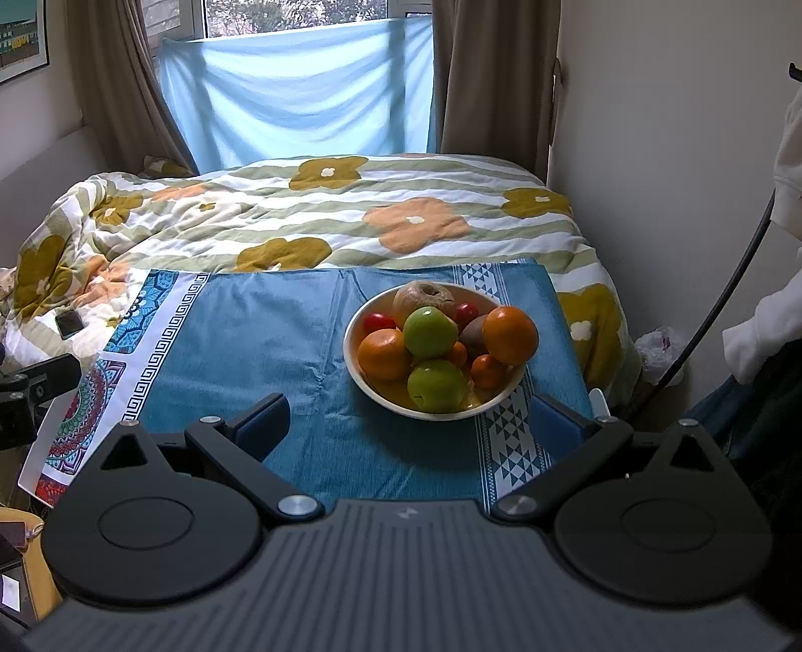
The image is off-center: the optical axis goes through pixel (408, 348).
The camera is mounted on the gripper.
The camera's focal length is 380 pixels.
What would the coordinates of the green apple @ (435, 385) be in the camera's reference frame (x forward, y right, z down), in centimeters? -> (33.9, 2.8, 7.0)
